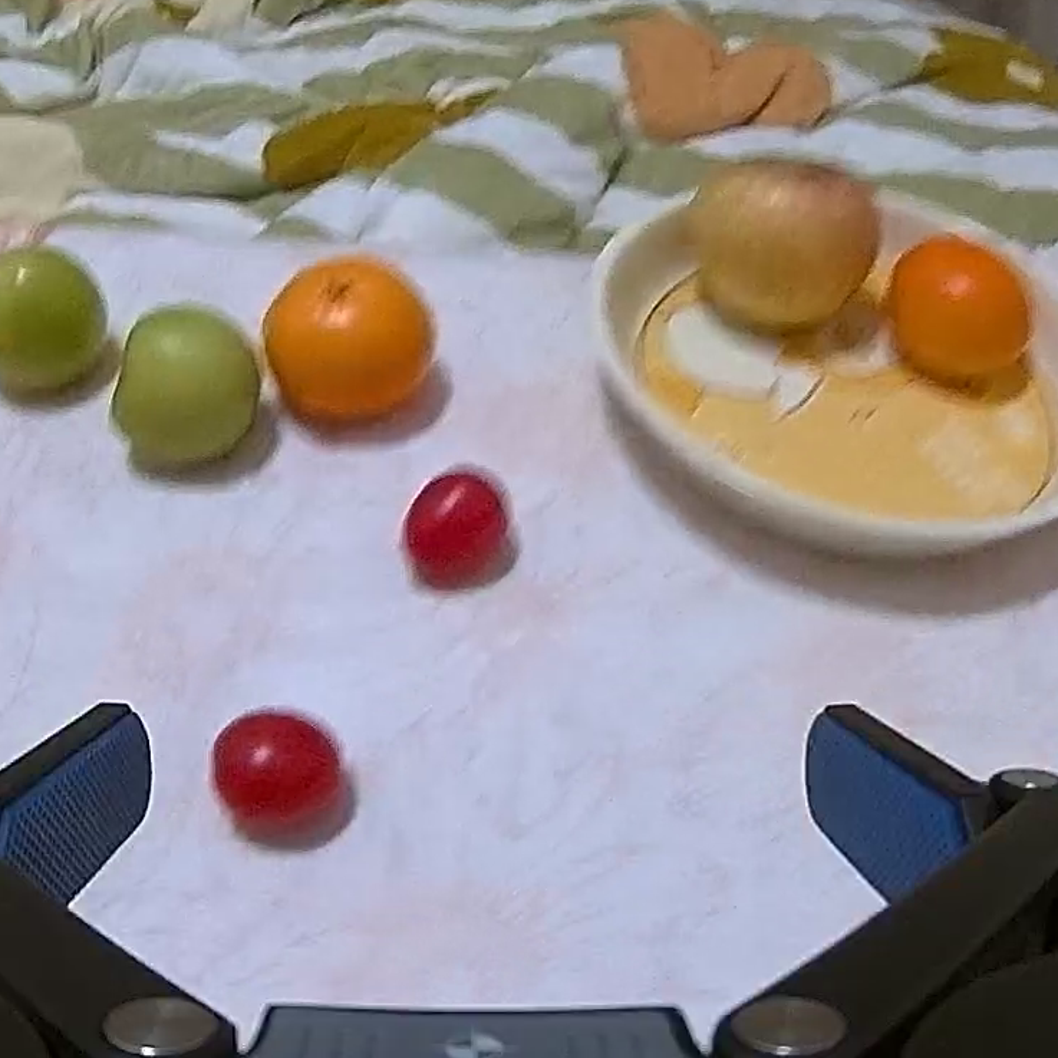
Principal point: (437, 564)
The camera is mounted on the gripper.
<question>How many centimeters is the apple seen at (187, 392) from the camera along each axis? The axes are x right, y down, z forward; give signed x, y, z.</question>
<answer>(-8.9, -2.3, 33.2)</answer>
